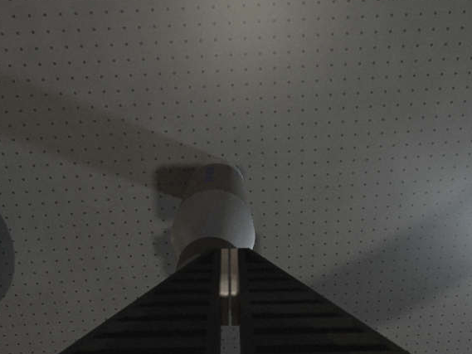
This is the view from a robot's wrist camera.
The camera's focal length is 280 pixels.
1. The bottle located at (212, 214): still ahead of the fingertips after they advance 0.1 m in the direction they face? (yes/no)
no
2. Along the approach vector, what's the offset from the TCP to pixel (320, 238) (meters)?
around 0.140 m
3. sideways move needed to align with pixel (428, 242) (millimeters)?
187 mm to the right
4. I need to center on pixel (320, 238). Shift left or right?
right
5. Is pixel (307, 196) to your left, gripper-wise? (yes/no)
no
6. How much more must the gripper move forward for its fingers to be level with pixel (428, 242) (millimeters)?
around 140 mm
